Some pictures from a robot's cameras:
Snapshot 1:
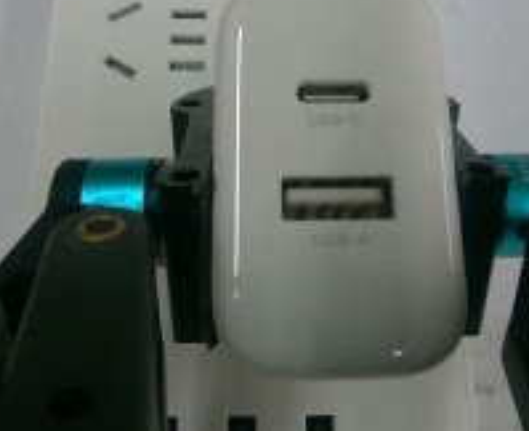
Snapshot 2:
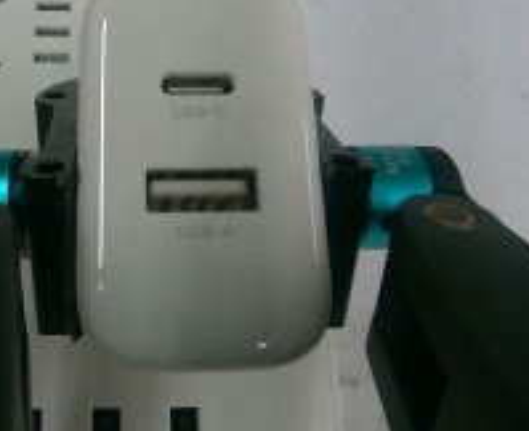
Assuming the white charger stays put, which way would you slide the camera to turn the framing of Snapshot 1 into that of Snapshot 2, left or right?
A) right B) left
A
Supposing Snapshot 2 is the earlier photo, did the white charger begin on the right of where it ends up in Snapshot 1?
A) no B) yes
A
